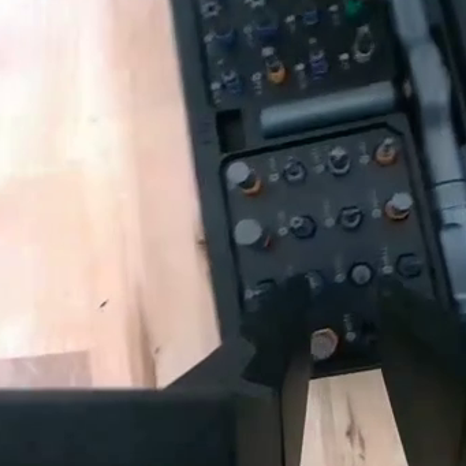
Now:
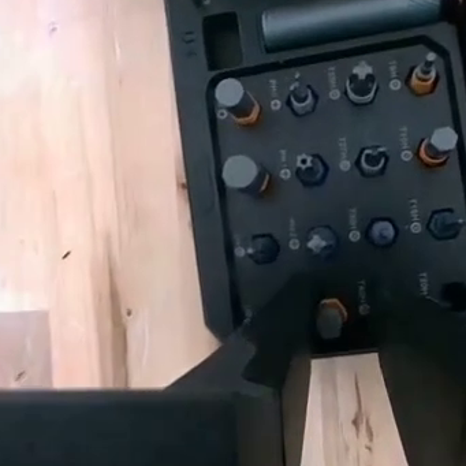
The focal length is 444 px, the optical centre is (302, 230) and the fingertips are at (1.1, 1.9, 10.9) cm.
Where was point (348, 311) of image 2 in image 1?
[338, 338]
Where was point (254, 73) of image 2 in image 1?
[257, 153]
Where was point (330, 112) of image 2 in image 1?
[316, 182]
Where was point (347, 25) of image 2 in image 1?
[326, 116]
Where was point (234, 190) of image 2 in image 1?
[243, 246]
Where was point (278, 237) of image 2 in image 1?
[278, 281]
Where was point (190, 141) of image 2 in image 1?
[207, 207]
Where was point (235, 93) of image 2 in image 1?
[242, 170]
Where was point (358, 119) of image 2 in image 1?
[338, 186]
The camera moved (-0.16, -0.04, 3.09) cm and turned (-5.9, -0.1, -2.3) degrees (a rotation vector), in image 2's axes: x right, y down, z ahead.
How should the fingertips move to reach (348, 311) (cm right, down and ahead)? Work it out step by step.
In image 1: (338, 338)
Lens distortion: small
Without the rotation = (338, 338) rotated by (5.9, 0.1, 2.3) degrees = (335, 292)
Disparity in y = 292 − 311 = -19 px
Pixels from centre = 292 − 230 = 62 px
Depth = (focal length × move down − pixels from centre × move ahead) / disparity = (444 × (-0.04) − 62 × 3.09) / (-19) = (-17.76 − 191.58) / (-19) = -209.34 / (-19) = 11.0 cm
Right of the camera = (x − centre x) × depth / focal length = (348 − 302) × 11.0 / 444 = 1.1 cm
Down from the camera = (y − centre y) × depth / focal length = (311 − 230) × 11.0 / 444 = 2.0 cm
From the fingertips = (right, down, depth) − fingertips = (1.1, 2.0, 11.0) − (1.1, 1.9, 10.9) = (0.0, 0.1, 0.1) cm
Would closing now pinch that exact spot? yes
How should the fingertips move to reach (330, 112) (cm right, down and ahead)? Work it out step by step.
In image 1: (316, 182)
Lens distortion: small
Without the rotation = (316, 182) rotated by (5.9, 0.1, 2.3) degrees = (320, 136)
Disparity in y = 136 − 112 = 24 px
Pixels from centre = 136 − 230 = -94 px
Depth = (focal length × move down − pixels from centre × move ahead) / disparity = (444 × (-0.04) − (-94) × 3.09) / 24 = (-17.76 − (-290.46)) / 24 = 272.7 / 24 = 11.4 cm
Right of the camera = (x − centre x) × depth / focal length = (330 − 302) × 11.4 / 444 = 0.7 cm
Down from the camera = (y − centre y) × depth / focal length = (112 − 230) × 11.4 / 444 = -3.0 cm
From the fingertips = (right, down, depth) − fingertips = (0.7, -3.0, 11.4) − (1.1, 1.9, 10.9) = (-0.4, -4.9, 0.5) cm
Would closing now pinch that exact spot? no
